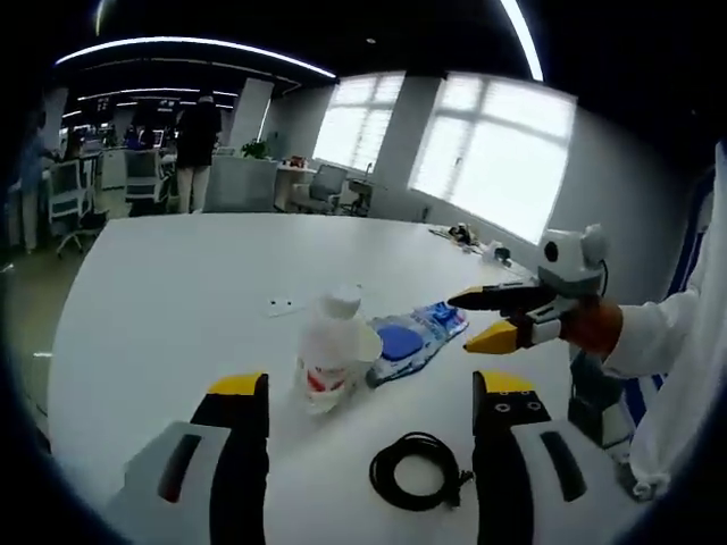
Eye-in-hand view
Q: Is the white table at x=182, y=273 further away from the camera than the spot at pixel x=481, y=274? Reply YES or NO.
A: NO
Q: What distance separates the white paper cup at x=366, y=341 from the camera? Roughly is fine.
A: The camera is 31 centimeters from the white paper cup at x=366, y=341.
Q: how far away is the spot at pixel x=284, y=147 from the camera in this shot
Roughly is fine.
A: Somewhere near 496 centimeters.
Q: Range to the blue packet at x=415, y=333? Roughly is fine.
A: I'd estimate 47 centimeters.
